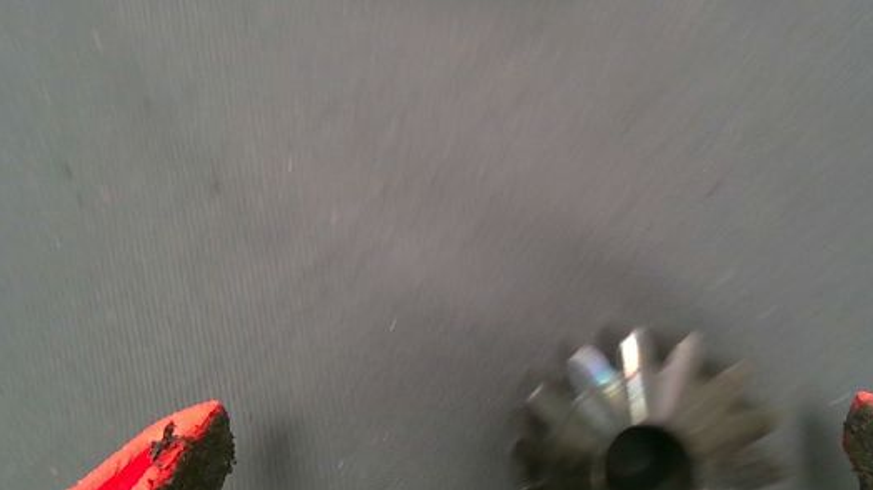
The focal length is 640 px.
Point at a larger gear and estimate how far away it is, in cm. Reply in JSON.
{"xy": [645, 465], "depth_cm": 10.5}
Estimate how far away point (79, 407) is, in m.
0.123
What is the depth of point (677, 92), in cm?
12.2
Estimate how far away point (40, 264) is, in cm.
12.5
